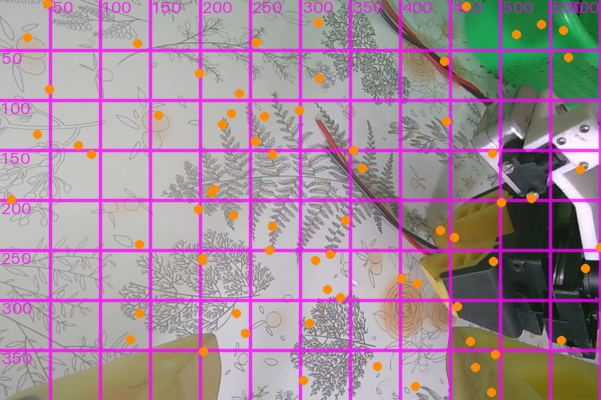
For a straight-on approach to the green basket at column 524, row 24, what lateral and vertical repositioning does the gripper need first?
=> 14.4 cm to the right / 6.7 cm up
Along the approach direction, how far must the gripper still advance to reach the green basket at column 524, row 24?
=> 24.8 cm
